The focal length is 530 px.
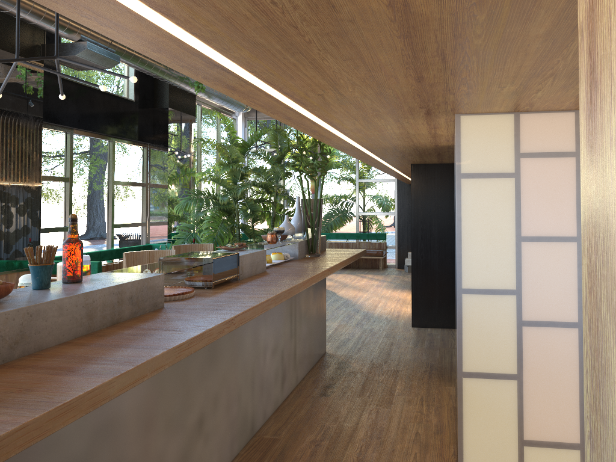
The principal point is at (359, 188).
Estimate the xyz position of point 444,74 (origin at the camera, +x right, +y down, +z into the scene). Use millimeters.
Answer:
(338, -453, 2121)

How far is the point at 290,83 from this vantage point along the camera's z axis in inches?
89.3

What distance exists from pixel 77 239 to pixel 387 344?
4194 mm

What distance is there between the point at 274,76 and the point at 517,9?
1057 mm

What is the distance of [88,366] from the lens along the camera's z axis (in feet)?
4.99

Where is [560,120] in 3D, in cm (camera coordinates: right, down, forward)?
(111, -38, 295)

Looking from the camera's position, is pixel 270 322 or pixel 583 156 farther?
pixel 270 322

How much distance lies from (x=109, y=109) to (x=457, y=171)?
23.1 ft

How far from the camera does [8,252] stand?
6069mm

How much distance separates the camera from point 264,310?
8.41ft

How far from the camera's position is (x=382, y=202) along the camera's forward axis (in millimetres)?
13115

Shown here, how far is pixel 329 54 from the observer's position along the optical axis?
72.3 inches

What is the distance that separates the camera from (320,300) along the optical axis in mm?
5285

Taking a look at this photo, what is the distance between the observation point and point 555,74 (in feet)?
7.02

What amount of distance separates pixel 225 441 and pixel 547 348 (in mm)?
1893

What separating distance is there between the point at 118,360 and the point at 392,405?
2.86m

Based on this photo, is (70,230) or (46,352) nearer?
(46,352)

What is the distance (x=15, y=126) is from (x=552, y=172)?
6033 mm

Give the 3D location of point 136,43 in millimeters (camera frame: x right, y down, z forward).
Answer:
(-710, -463, 1702)

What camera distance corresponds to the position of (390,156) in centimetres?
561

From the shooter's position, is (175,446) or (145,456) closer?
(145,456)

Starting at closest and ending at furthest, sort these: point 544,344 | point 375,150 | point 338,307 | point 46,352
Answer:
1. point 46,352
2. point 544,344
3. point 375,150
4. point 338,307

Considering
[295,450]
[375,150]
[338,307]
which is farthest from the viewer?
[338,307]
